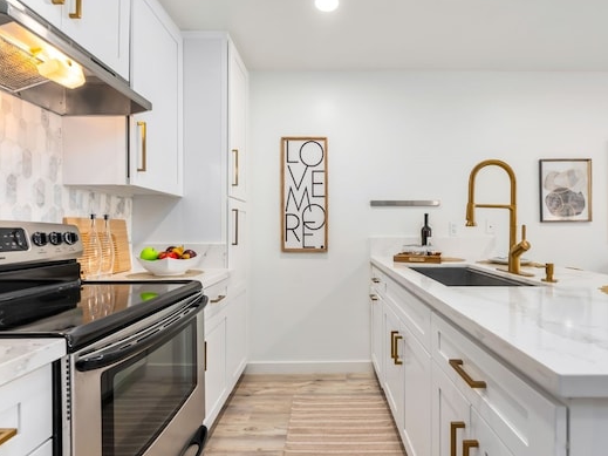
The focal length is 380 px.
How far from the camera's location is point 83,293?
53.6 inches

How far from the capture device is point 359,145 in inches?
118

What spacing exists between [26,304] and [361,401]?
198cm

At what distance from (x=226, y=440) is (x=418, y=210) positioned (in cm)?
206

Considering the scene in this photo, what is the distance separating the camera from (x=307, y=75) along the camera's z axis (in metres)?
3.01

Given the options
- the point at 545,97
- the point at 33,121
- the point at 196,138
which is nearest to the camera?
the point at 33,121

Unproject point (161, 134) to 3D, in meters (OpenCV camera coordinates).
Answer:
(-0.79, -0.52, 2.16)

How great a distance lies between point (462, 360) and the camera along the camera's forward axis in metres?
0.91

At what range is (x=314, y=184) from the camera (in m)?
2.99

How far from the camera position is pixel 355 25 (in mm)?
2317

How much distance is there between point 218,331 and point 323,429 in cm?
81

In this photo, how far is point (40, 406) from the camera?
2.52ft

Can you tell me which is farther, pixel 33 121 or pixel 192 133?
pixel 192 133

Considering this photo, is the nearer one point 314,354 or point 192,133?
point 192,133

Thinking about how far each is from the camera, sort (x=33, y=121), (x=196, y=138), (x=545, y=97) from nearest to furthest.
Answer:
(x=33, y=121) → (x=196, y=138) → (x=545, y=97)

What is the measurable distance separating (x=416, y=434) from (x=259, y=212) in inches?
78.8

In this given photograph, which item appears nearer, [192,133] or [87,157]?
[87,157]

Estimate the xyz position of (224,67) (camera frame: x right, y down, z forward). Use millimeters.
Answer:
(-503, -1028, 2452)

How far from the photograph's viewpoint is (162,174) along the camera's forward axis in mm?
2168

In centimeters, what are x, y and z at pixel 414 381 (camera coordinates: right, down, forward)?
(44, 62, 148)

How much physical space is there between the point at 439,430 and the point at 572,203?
103 inches

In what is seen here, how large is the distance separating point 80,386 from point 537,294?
120cm

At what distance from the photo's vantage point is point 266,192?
119 inches
